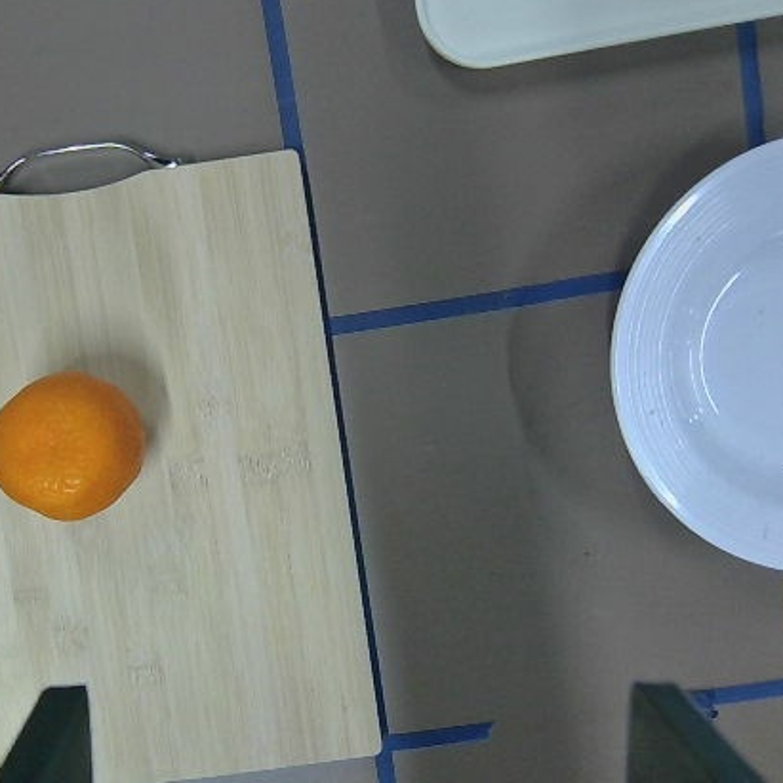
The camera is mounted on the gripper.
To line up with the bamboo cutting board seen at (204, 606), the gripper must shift left.
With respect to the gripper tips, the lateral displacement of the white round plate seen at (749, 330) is twenty-three centimetres right.
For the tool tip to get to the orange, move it eleven centimetres left, one centimetre up and twenty-five centimetres forward.
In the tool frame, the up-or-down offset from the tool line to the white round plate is five centimetres up.
